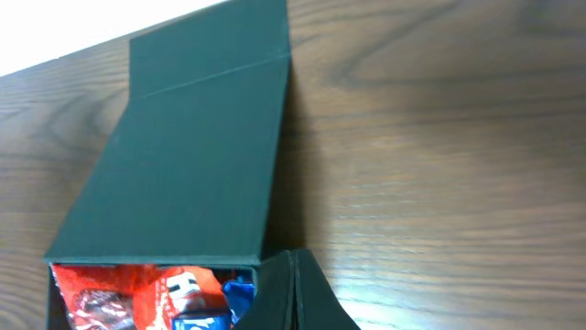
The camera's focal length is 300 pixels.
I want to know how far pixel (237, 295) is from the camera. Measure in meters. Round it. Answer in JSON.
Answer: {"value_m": 0.19}
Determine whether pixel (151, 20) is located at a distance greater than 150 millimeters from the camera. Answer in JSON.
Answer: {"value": true}
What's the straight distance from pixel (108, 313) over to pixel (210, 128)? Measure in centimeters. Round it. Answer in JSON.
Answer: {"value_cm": 16}
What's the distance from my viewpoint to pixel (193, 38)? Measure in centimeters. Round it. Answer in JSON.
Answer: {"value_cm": 31}
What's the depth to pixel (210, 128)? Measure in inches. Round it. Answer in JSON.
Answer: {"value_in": 10}
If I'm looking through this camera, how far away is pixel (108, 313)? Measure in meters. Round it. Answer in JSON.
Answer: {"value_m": 0.22}
